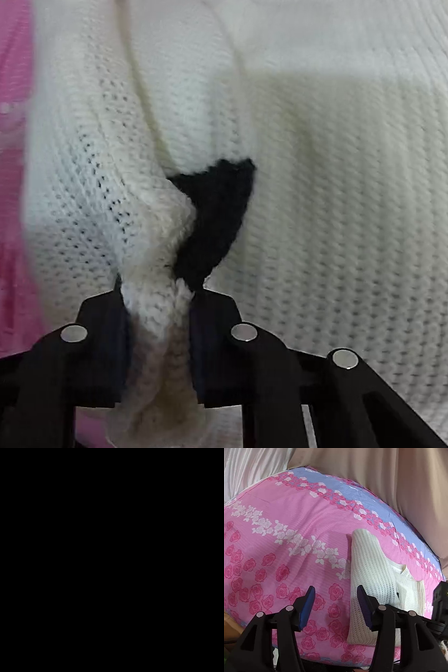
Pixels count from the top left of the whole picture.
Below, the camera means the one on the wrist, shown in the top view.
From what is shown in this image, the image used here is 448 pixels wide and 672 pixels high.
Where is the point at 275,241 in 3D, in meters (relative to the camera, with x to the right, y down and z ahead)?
(0.022, 0.008, 0.142)

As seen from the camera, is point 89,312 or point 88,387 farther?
point 89,312

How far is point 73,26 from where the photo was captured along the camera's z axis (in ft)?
0.358

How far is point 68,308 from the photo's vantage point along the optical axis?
0.114m

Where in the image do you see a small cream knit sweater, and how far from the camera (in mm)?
[399,160], 126 mm

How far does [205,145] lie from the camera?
0.116 m

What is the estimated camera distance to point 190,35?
0.121 metres

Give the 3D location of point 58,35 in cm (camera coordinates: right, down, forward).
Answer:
(-6.6, -7.8, 11.0)

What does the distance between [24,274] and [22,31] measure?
23.9 centimetres

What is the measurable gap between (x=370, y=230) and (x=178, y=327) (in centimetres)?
8.5

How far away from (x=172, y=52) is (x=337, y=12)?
90 mm

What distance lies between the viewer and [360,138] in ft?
0.431

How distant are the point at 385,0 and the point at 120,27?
0.132 meters

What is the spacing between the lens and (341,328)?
0.131 metres

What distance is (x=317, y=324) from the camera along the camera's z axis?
13.4 cm

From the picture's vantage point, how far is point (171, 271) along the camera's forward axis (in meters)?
0.100

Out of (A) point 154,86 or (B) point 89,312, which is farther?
(A) point 154,86
